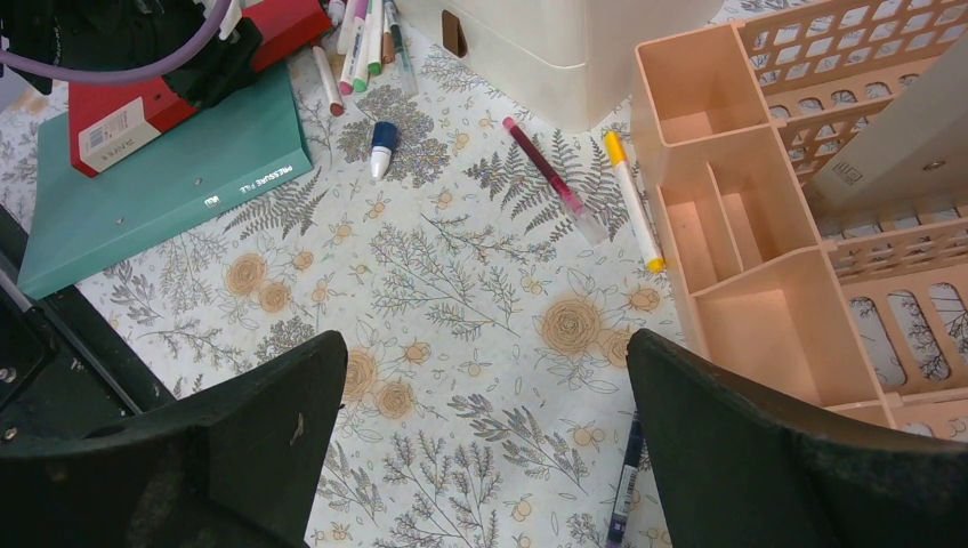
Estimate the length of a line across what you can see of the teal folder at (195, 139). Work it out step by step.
Physical size ≈ 29.9 cm
Endpoints: (34, 214), (291, 96)
Apparent size = sqrt((291 - 34)^2 + (214 - 96)^2) = 283 px
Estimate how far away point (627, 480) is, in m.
0.31
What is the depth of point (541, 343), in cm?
36.0
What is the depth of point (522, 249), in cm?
39.0
